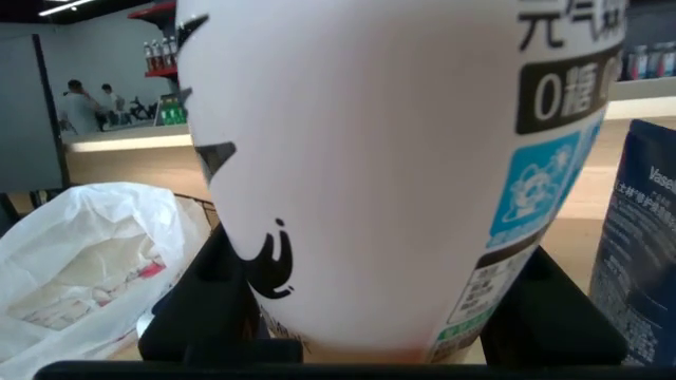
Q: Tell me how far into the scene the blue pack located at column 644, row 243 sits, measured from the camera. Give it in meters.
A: That's 0.160 m.
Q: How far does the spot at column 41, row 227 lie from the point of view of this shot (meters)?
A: Approximately 0.487 m.
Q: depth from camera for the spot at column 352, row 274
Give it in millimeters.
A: 60 mm from the camera.
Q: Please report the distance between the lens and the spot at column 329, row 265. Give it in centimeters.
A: The spot at column 329, row 265 sits about 6.0 cm away.
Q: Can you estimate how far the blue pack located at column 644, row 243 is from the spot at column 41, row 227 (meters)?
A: My estimate is 0.648 m.
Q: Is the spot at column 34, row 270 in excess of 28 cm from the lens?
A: Yes
